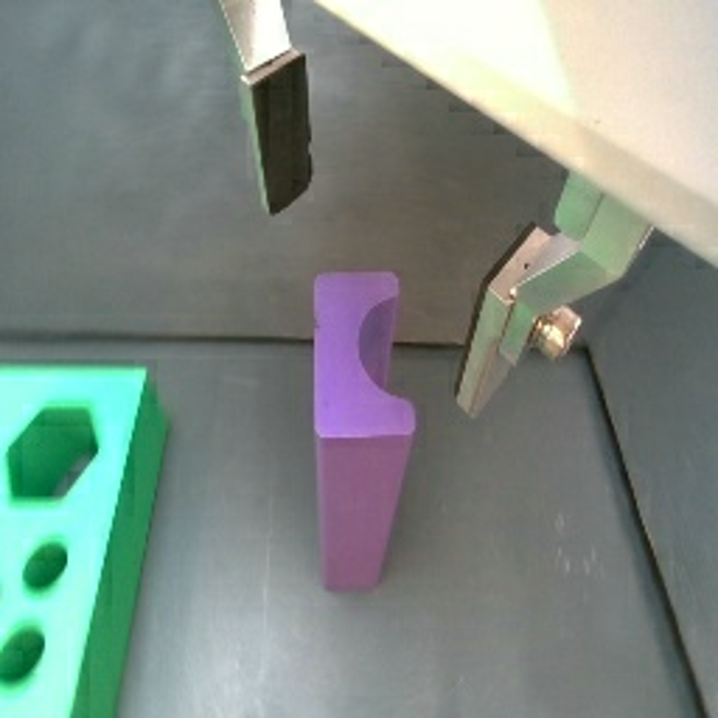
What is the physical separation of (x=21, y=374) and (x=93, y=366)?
6.5 cm

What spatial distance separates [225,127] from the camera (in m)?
0.321

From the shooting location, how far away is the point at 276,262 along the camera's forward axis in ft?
1.109

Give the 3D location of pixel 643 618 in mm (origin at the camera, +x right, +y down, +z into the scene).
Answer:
(183, 122, 271)

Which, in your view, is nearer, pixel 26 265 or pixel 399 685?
pixel 399 685

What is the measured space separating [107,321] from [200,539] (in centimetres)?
15.7

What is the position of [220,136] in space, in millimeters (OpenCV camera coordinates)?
(-96, -124, 322)

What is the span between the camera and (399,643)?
0.260 m

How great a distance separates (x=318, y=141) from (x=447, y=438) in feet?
0.626

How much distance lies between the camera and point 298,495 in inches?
11.79

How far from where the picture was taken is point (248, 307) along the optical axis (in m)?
0.344

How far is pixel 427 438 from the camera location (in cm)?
32.2

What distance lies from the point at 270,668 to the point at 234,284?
20.4 cm

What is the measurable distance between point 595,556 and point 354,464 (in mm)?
214

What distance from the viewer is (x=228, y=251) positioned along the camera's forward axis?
1.102 ft

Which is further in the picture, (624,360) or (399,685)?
(624,360)

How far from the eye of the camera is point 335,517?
7.73 inches

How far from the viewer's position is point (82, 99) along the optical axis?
0.315 meters

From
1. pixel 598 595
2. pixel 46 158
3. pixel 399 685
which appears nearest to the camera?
pixel 399 685

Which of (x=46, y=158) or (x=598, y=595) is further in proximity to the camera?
(x=46, y=158)

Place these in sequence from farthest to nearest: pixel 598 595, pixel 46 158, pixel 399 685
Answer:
pixel 46 158, pixel 598 595, pixel 399 685

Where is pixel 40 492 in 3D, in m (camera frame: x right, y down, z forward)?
(-0.198, 0.064, 0.277)

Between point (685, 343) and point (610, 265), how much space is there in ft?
0.935
